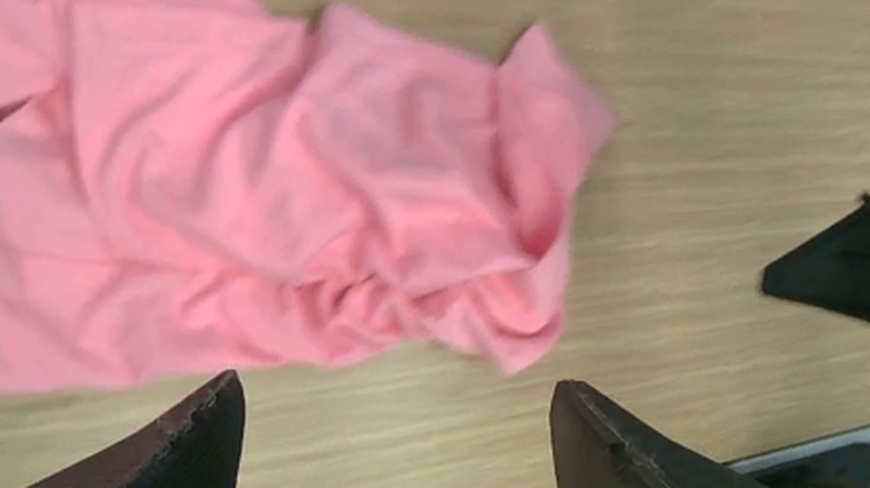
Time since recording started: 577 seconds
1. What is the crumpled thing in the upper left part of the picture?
A piece of pink fabric
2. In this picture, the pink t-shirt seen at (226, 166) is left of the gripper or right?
Confirmed: left.
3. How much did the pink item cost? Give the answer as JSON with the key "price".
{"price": "can't tell from the photo"}
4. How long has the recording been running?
577 seconds
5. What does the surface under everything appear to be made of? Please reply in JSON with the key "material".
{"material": "wood or wood-look laminate"}
